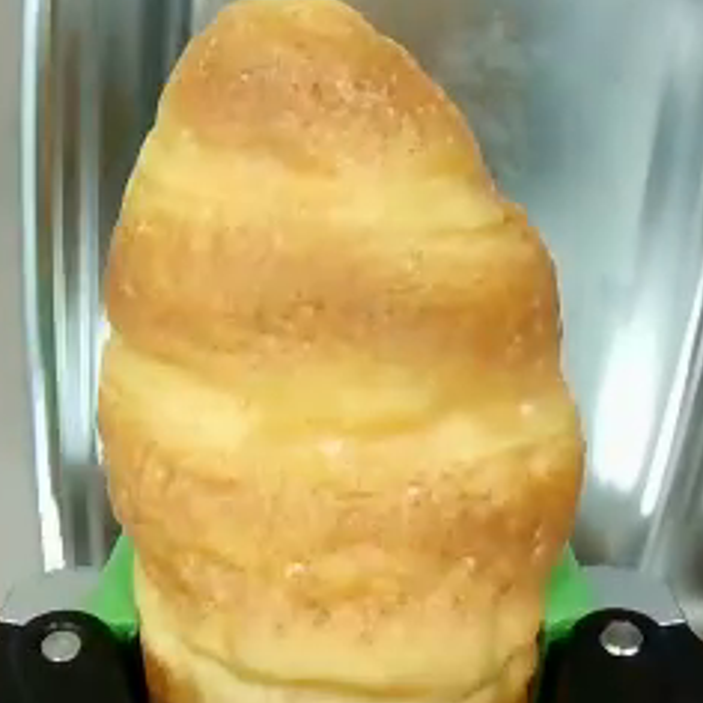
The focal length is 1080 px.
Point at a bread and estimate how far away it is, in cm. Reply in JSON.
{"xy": [341, 424], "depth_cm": 9.2}
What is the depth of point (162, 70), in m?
0.182
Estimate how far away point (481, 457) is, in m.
0.094
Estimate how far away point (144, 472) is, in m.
0.097
